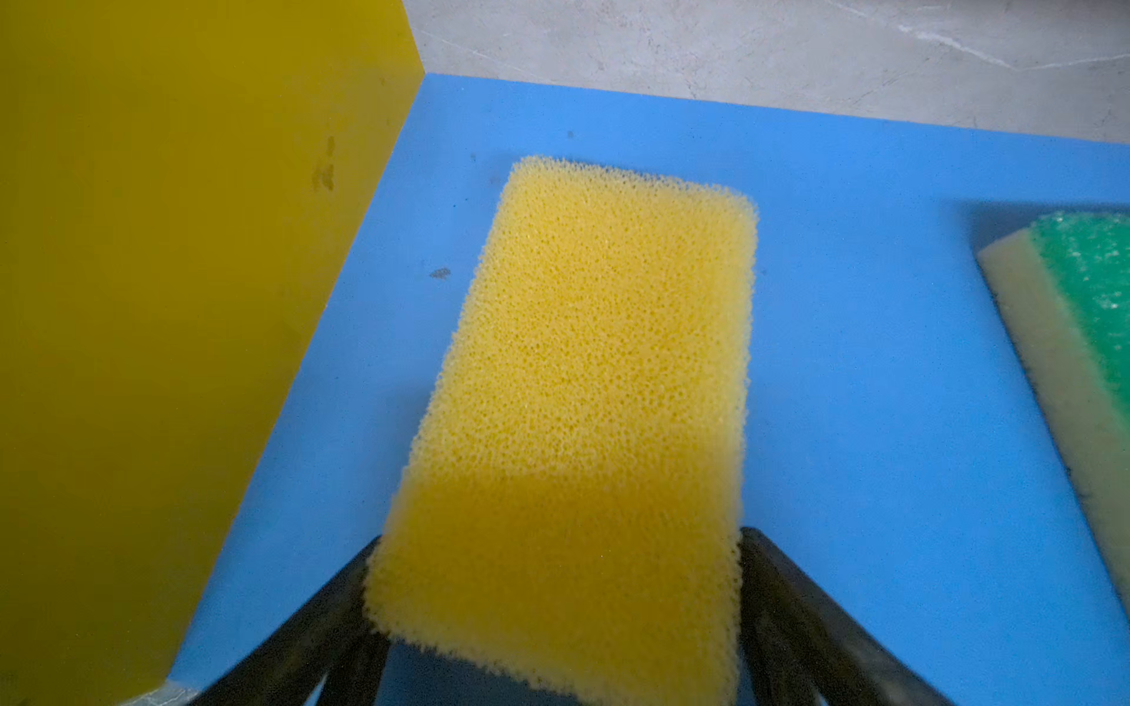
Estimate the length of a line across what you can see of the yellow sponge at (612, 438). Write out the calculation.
True span ≈ 7.0 cm
Edge pixels: (429, 408), (741, 460)
Span in the image = √((741 - 429)² + (460 - 408)²) = 316 px
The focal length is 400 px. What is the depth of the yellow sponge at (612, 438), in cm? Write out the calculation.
Distance = focal length · true span / span in the image = 400 · 7.0 / 316 = 8.9 cm
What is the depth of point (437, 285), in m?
0.128
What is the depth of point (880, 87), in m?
0.319
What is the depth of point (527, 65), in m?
0.343
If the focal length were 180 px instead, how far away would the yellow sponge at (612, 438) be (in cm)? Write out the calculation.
Distance = focal length · true span / span in the image = 180 · 7.0 / 316 = 4.0 cm
